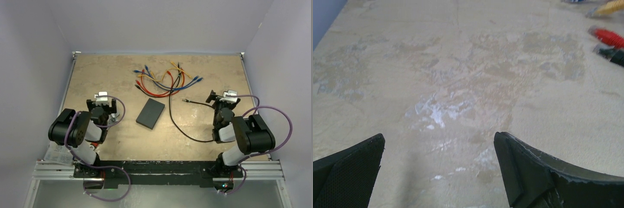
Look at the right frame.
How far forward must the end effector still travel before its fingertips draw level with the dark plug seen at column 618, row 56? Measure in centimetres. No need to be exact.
Approx. 10cm.
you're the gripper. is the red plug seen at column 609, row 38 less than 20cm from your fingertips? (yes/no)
No.
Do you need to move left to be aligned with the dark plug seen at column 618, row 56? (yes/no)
No.
